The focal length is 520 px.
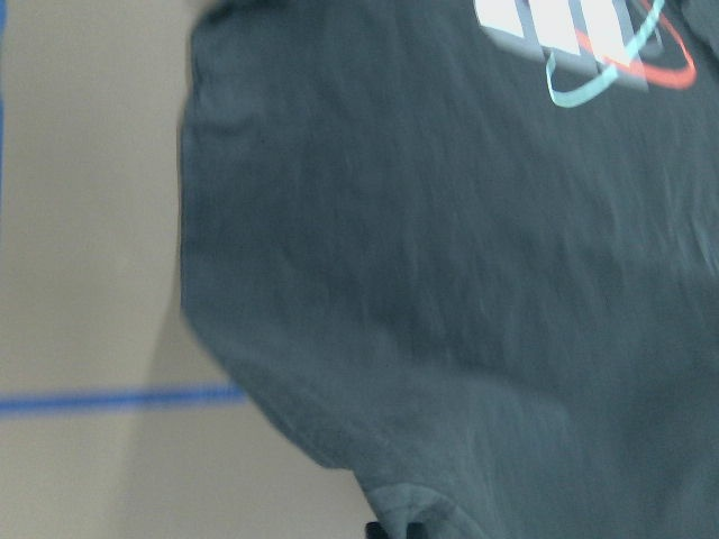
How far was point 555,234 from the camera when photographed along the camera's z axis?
1.300ft

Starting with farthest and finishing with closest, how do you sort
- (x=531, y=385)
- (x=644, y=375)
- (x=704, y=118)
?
(x=704, y=118), (x=644, y=375), (x=531, y=385)

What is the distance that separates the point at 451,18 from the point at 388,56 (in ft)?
0.192

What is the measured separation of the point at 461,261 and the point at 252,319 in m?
0.148

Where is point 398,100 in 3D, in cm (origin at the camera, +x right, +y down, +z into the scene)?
(2.6, -11.7, 35.5)

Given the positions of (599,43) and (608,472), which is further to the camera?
(599,43)

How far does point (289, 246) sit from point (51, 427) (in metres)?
0.168

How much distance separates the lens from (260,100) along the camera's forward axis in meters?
0.327

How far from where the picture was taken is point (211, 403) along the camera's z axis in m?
0.316

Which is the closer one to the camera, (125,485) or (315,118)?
(125,485)

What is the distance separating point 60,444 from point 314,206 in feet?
0.655

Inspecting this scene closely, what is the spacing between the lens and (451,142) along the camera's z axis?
0.368m

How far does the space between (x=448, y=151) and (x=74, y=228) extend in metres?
0.242

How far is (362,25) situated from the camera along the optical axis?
0.347 m

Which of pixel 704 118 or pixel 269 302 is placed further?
pixel 704 118

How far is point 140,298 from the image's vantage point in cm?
30.4

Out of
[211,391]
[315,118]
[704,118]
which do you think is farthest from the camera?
[704,118]

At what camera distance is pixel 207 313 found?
31.5cm

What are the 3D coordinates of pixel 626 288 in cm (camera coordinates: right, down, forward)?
(21.3, 1.2, 41.7)

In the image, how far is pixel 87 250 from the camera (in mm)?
295

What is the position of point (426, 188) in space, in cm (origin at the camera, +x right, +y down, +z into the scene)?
(4.6, -5.8, 36.0)

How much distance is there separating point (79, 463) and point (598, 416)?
347 mm

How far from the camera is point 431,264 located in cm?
35.7
